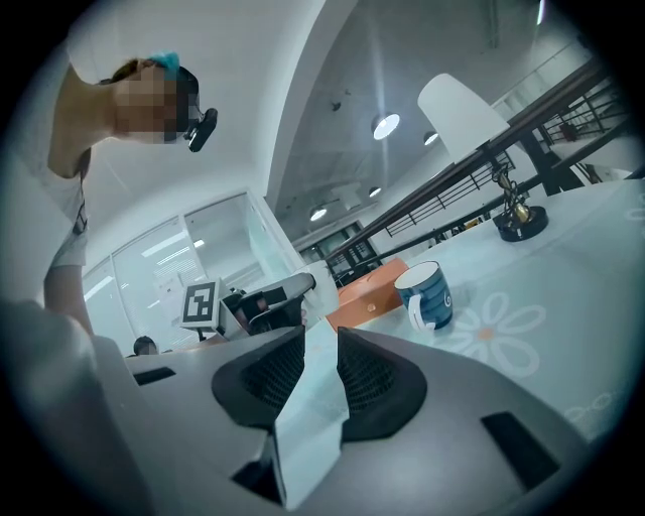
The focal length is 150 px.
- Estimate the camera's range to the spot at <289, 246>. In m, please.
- Approx. 1.87m
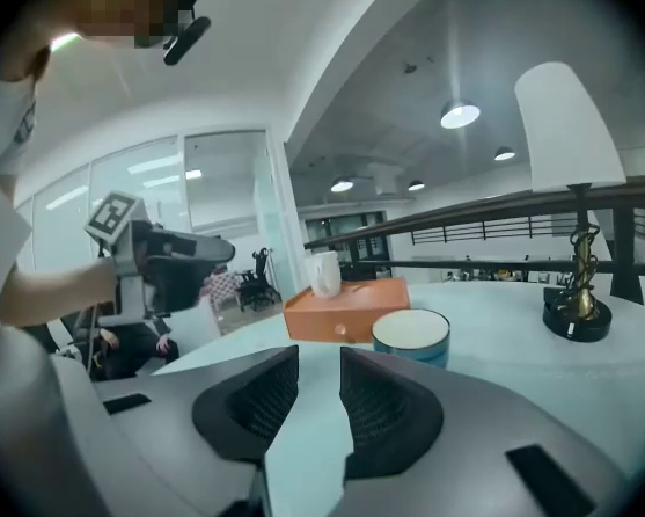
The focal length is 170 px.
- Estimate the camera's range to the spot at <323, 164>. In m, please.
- Approx. 4.32m
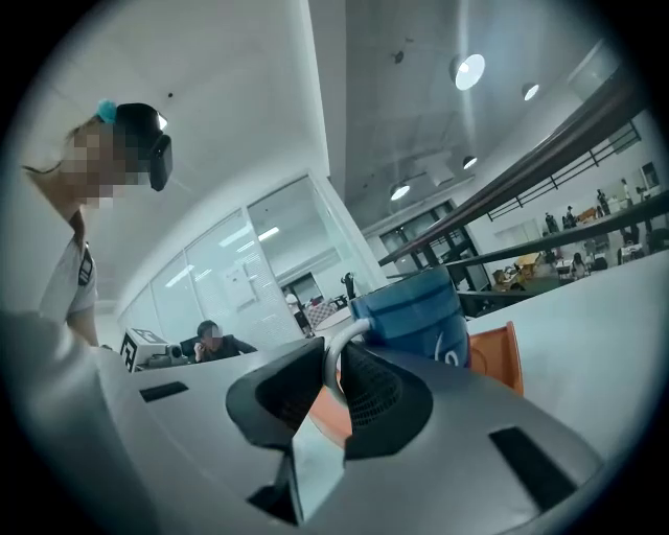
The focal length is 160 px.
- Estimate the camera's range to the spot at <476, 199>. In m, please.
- Approx. 0.41m
